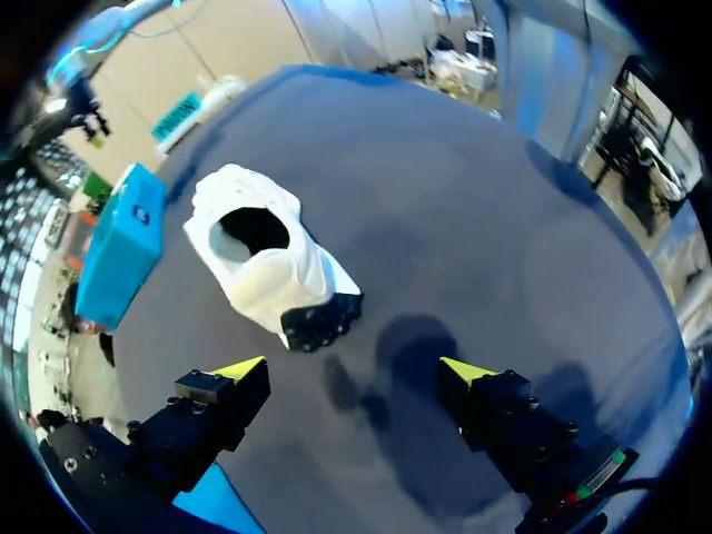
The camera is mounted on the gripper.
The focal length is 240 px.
Q: From where this photo was taken, how far away is the shoe at pixel 267,261 (cm)?
A: 15.8 centimetres
Q: From where this photo was taken, how far away is pixel 315,447 (cm)?
A: 18.1 centimetres
Q: From where this photo was taken, how far away is pixel 487,159 (cm)?
A: 25.0 centimetres
Q: From where this photo was taken, how far away is pixel 322,83 (cm)?
A: 46.0 centimetres
Q: From where this photo was taken, how far away is pixel 373,462 (cm)?
A: 16.3 centimetres
Q: From where this photo was taken, how far away is pixel 219,307 (cm)?
A: 27.5 centimetres
Q: Distance between pixel 487,159 and the shoe at pixel 267,261 please
Give it in cm.
A: 29.3 centimetres
Q: Pixel 183,155 closer than 20 centimetres to the lens? (yes/no)
A: no
